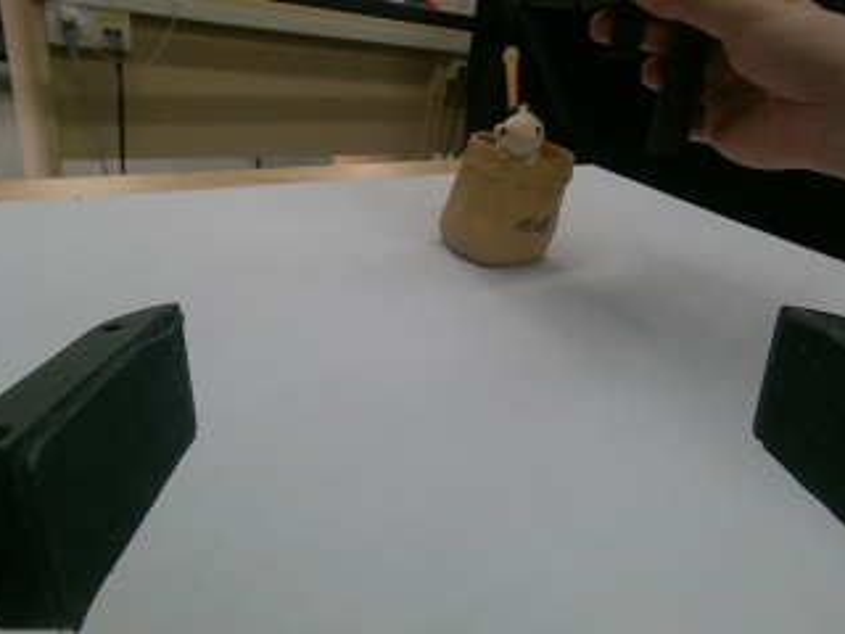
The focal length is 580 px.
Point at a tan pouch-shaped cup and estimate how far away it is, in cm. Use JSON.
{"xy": [497, 223], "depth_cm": 38.5}
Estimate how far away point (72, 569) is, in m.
0.063
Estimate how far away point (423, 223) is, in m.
0.451
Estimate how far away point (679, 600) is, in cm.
19.1
